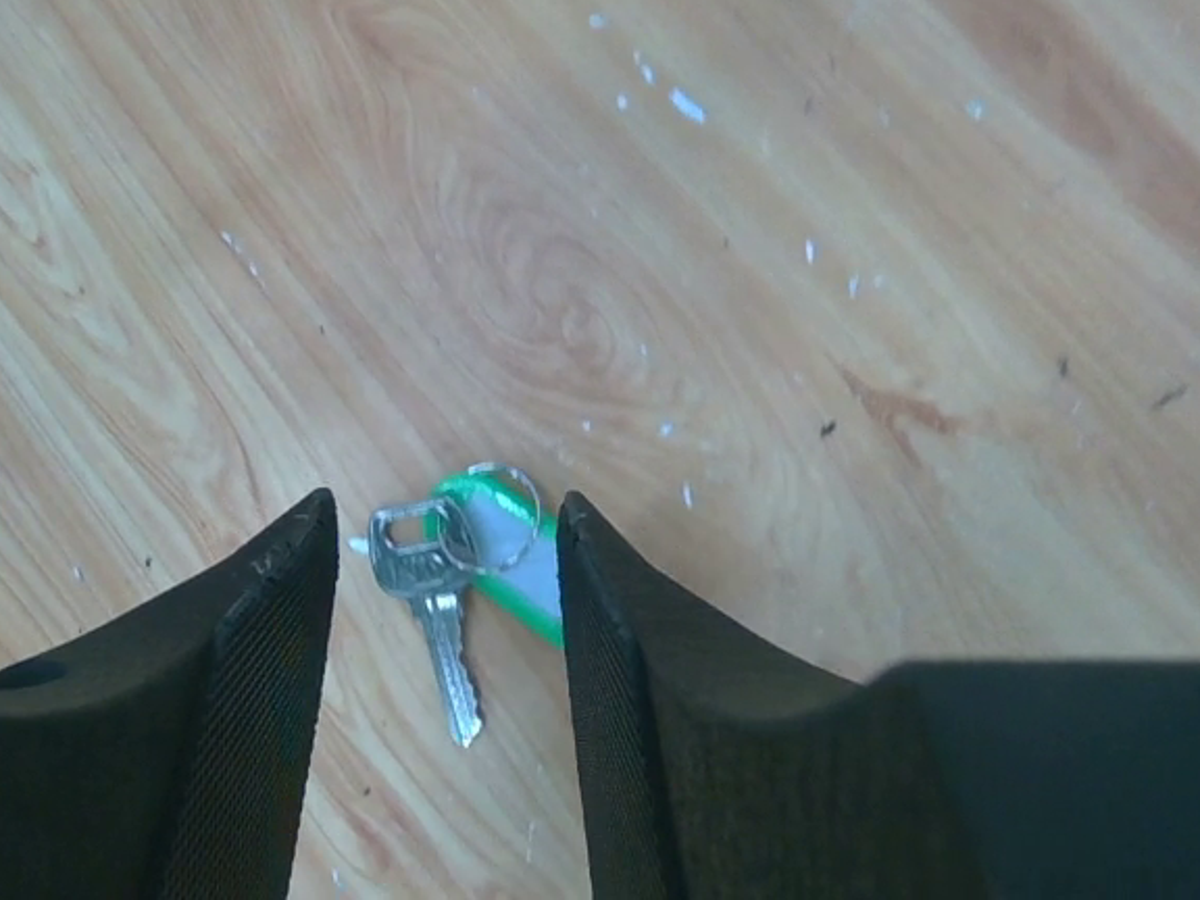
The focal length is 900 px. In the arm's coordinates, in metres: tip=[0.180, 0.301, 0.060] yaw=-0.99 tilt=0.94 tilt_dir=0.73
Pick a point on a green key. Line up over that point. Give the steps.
Green key: at (446, 619)
Going straight down, the gripper lands at: (488, 499)
Offset right in the image ≈ -0.009 m
Offset up in the image ≈ -0.025 m
Image right, in the arm's axes = (cos(yaw), sin(yaw)) = (cos(-0.99), sin(-0.99)) = (0.549, -0.836)
Image up, in the arm's axes = (-sin(yaw), cos(yaw)) = (0.836, 0.549)
Move = offset right × image right + offset up × image up = -0.009 × (0.549, -0.836) + (-0.025) × (0.836, 0.549) = (-0.026, -0.006) m
Goal = tip + move = (0.180, 0.301) + (-0.026, -0.006) = (0.154, 0.295) m
Length of the move = √((-0.026)² + (-0.006)²) = 0.027 m
Lined up before the move (within 0.02 m)? 0.027 ≥ 0.02, so no
